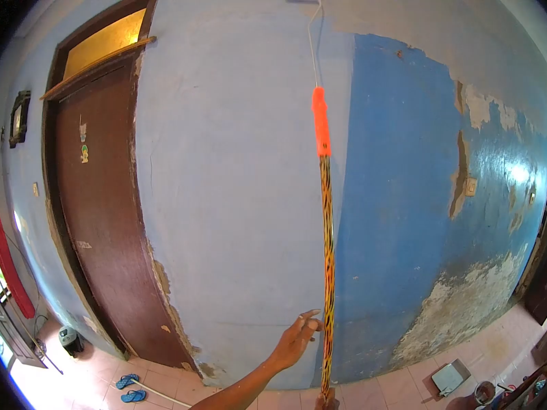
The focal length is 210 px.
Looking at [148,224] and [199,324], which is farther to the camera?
[199,324]

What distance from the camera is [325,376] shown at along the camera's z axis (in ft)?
1.206

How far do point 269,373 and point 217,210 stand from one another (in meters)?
0.503

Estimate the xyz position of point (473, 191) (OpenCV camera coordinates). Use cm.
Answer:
(87.5, -6.5, 61.2)

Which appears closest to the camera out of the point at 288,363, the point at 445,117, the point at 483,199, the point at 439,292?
the point at 288,363

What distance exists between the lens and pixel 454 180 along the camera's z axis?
0.609 m

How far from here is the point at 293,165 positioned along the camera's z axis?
25.19 inches

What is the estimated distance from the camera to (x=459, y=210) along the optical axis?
645 mm

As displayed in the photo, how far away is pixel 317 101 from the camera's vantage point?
41.6cm

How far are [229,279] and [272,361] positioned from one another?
1.444ft

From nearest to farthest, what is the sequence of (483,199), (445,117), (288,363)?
(288,363), (445,117), (483,199)

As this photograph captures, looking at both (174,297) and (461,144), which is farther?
(174,297)

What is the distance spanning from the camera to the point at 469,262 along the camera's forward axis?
0.735 metres

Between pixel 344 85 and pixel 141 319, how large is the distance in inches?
61.59

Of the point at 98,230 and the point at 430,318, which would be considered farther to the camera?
the point at 430,318

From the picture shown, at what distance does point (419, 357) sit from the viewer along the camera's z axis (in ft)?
3.304

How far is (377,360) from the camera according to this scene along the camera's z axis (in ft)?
3.150

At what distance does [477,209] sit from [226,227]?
111.5 centimetres

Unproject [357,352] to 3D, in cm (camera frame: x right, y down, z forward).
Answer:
(46.2, 84.3, 91.4)

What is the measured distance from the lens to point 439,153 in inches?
23.23

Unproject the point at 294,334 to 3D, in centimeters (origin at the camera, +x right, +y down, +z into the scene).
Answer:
(3.8, 26.2, 36.9)

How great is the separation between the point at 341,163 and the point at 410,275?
0.600 m

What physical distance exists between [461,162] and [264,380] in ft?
3.220
